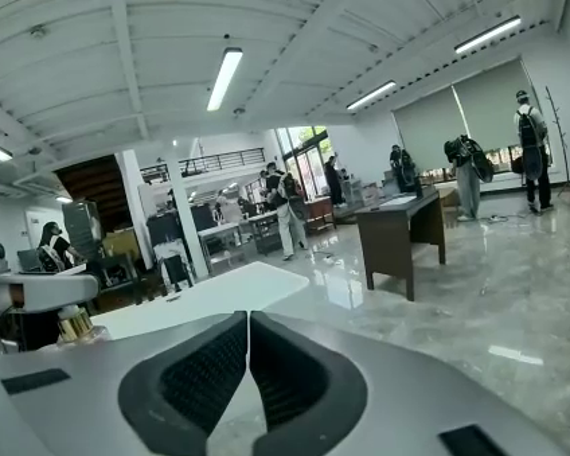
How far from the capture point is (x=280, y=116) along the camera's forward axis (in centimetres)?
433.5

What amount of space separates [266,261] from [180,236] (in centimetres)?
171.9

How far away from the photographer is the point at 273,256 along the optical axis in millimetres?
3851

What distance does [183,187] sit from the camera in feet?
10.825

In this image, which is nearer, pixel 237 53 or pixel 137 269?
pixel 237 53

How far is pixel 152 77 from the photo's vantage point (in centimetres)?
176.1

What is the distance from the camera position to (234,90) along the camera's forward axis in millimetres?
2784

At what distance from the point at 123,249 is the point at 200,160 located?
2.987 meters

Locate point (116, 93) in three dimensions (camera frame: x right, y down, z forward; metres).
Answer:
(-2.117, -1.736, 1.722)

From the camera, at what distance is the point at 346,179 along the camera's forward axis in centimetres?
579.7

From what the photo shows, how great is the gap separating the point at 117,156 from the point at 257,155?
11.991 ft

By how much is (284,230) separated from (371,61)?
3333mm

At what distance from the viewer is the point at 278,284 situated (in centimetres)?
120.5

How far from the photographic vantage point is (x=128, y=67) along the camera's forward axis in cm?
130.7

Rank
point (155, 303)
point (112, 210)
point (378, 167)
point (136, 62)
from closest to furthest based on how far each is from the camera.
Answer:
point (155, 303) < point (136, 62) < point (112, 210) < point (378, 167)

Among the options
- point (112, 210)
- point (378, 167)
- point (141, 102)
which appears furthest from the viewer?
point (378, 167)

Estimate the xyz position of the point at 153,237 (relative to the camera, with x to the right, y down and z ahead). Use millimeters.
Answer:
(-2435, 213, 3309)

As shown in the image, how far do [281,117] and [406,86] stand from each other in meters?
3.223

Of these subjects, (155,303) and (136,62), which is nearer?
(155,303)

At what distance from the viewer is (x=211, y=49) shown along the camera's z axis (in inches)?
67.56

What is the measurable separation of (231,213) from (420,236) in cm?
362.2

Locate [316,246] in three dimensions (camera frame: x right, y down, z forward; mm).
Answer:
(581, 346, 3759)

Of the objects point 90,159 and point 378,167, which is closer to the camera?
point 90,159
